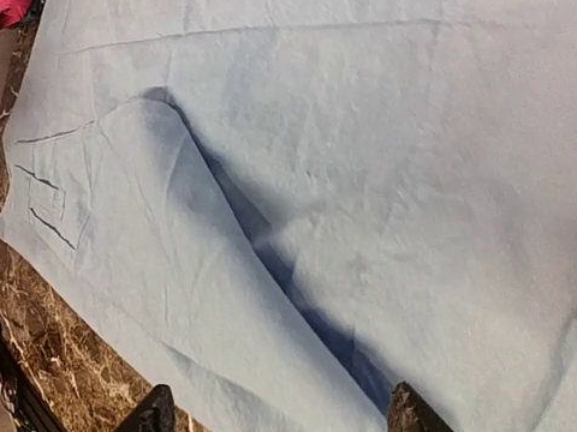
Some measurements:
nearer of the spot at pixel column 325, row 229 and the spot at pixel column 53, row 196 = The spot at pixel column 325, row 229
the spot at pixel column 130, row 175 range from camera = 307 millimeters
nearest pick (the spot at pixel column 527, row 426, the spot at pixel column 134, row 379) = The spot at pixel column 527, row 426
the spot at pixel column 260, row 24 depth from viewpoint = 242 millimeters
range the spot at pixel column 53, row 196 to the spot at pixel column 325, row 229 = 328 millimeters
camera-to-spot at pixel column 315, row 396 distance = 201 millimeters
